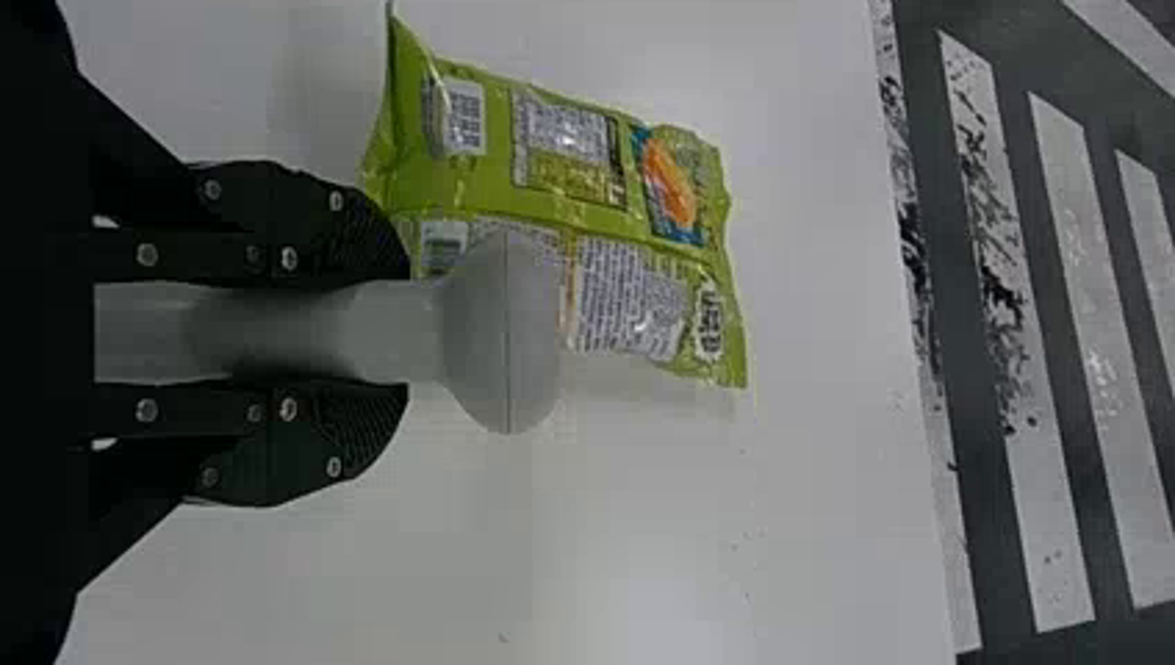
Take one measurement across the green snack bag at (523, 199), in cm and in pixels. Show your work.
True size ≈ 21.4 cm
Edges: (372, 141), (730, 278)
Size in pixels = √((730 - 372)² + (278 - 141)²) = 383 px
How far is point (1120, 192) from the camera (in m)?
3.168
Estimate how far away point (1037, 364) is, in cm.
226.9
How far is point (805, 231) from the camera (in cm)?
48.4
